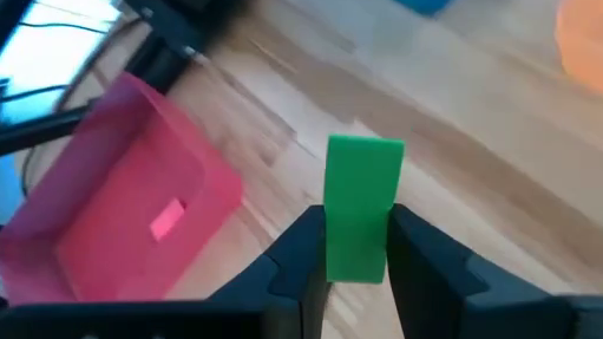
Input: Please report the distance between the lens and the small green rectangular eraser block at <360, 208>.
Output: 10.3 centimeters, roughly.
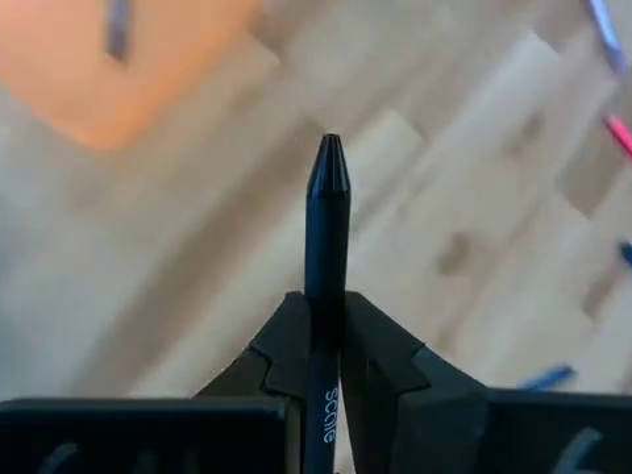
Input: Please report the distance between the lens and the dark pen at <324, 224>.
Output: 9.3 centimeters, roughly.
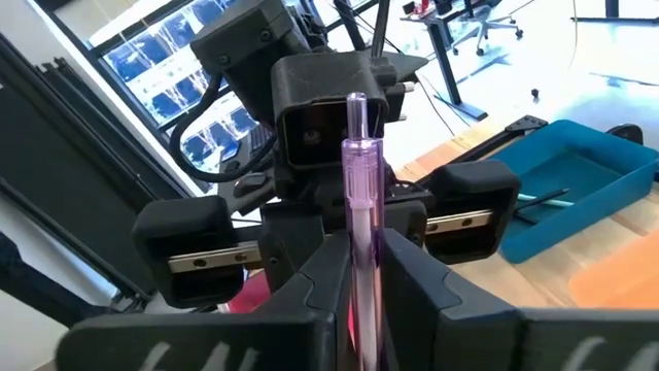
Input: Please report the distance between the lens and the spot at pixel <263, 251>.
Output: 16.1 centimeters, roughly.
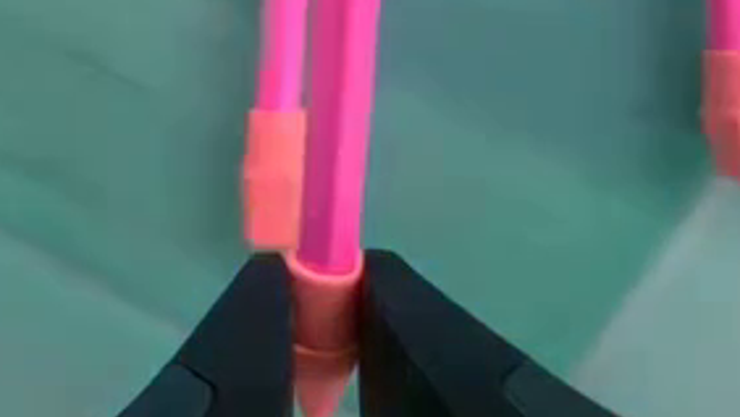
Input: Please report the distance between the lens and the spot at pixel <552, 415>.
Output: 7.0 centimeters, roughly.
